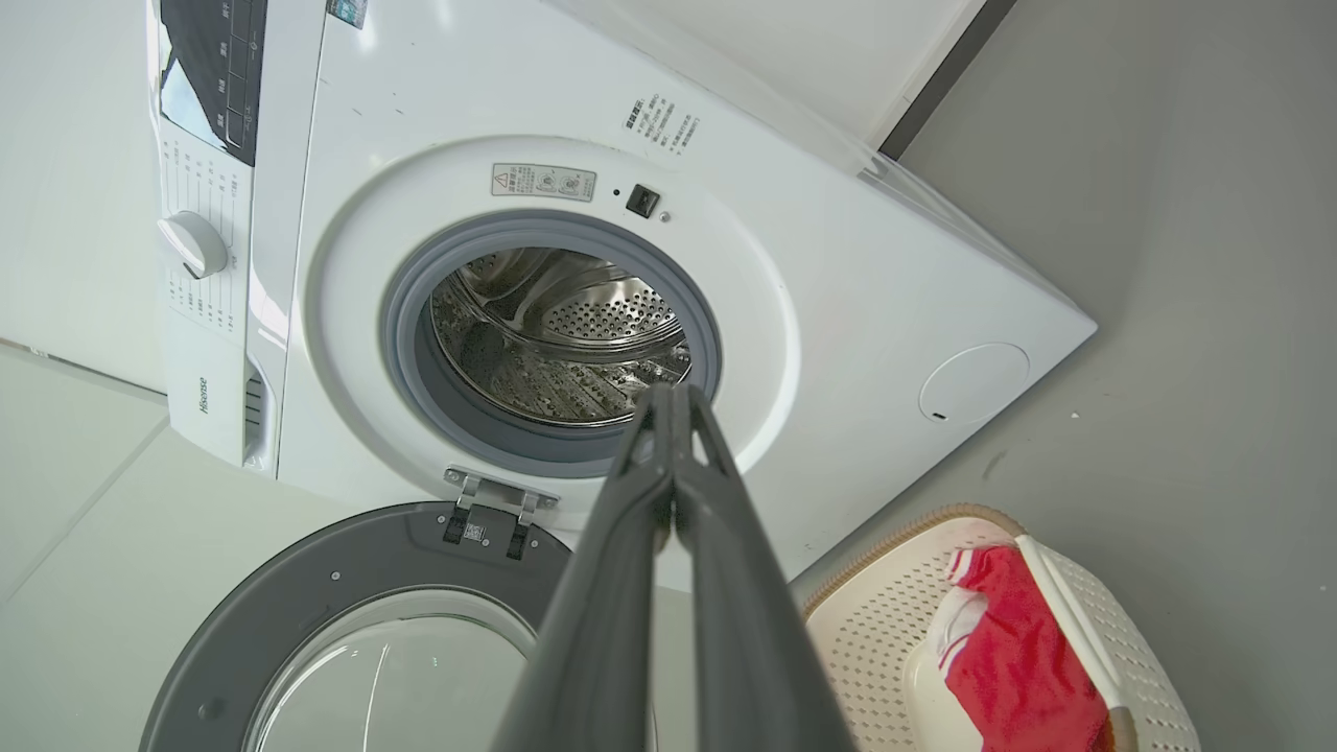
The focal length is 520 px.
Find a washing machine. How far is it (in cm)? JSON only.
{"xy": [513, 220], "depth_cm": 43.2}
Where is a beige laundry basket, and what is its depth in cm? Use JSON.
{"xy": [870, 609], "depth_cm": 55.1}
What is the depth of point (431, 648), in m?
0.53
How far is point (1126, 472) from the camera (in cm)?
45.8
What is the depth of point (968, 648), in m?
0.43
